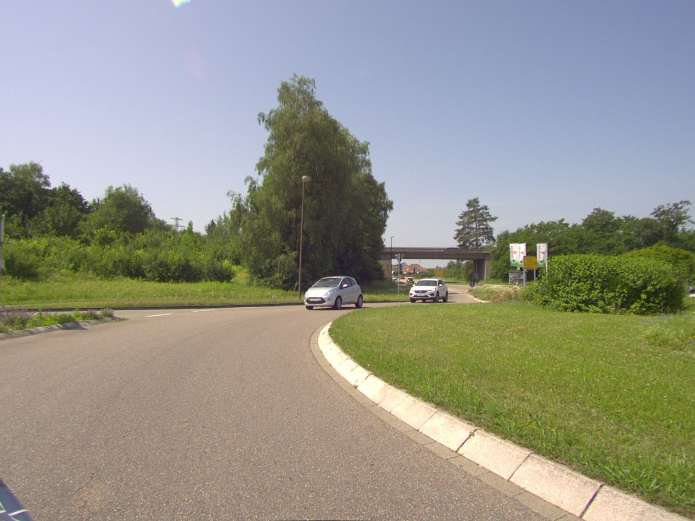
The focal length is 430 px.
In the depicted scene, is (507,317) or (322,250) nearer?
(507,317)

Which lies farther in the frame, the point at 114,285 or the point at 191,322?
the point at 114,285

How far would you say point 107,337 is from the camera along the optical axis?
10.0m

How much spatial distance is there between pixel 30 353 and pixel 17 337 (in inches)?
126

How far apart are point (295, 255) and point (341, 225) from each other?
6856 mm

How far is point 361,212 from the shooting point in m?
51.8

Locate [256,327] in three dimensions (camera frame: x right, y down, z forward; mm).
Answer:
(-2433, 1727, 11381)

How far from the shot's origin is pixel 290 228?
3793cm

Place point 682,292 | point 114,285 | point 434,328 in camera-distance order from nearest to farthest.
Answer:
point 434,328 → point 682,292 → point 114,285

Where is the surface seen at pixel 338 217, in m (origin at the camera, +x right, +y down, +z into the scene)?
(-0.93, -3.91, 40.20)

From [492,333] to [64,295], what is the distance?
86.7ft

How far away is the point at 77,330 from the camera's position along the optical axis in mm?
11684

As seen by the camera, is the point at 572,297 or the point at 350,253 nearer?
the point at 572,297

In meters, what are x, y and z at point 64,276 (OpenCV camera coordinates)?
(-21.06, 1.18, 31.17)

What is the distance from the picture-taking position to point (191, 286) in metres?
33.1

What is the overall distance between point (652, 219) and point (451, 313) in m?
85.9

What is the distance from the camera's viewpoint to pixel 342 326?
383 inches

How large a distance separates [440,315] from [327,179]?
95.6 feet

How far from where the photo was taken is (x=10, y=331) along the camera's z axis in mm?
10191

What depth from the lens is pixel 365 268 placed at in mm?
50738

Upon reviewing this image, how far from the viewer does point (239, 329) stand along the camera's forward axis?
10.9 m

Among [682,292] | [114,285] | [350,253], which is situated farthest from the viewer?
[350,253]

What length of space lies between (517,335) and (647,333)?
2.01 m
